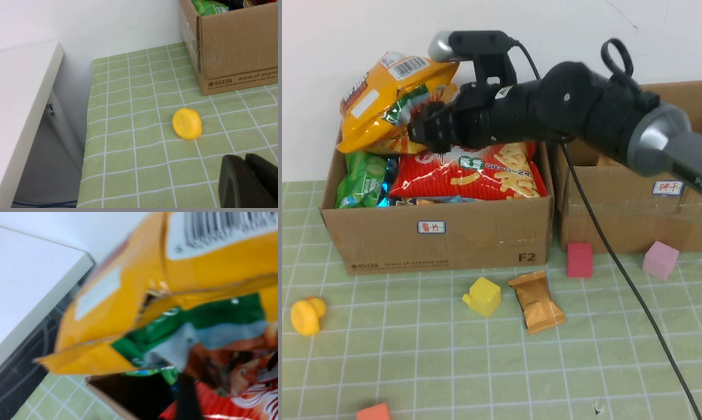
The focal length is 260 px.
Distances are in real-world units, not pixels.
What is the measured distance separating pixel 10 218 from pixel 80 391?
1.752 feet

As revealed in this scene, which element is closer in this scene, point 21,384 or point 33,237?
point 33,237

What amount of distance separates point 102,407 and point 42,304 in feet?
0.89

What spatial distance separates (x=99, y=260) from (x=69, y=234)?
0.274 ft

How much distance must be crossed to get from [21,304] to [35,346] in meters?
1.10

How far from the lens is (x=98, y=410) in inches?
16.87

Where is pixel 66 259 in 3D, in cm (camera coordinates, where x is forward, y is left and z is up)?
(61.1, 16.5, 14.5)

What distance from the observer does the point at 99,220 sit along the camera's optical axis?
47.3cm

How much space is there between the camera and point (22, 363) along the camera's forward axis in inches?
60.85

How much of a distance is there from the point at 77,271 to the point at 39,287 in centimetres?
9.2

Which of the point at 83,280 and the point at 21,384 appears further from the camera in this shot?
the point at 21,384

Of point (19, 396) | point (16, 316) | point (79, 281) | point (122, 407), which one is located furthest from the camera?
point (19, 396)

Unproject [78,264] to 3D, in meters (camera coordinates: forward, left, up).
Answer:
(0.608, 0.136, 0.133)

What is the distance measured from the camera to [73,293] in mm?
679

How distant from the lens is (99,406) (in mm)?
433

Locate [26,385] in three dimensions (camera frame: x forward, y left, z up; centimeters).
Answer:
(143.8, 60.3, -34.8)

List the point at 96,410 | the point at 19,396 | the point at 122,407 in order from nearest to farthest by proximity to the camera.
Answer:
the point at 122,407 → the point at 96,410 → the point at 19,396

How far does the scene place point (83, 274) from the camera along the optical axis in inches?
24.70

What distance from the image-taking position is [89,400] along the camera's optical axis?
0.45m

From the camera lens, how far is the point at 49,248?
26.22 inches

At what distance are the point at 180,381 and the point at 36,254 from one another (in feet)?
2.16

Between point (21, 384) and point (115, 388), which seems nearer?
point (115, 388)

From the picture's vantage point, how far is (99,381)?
272mm
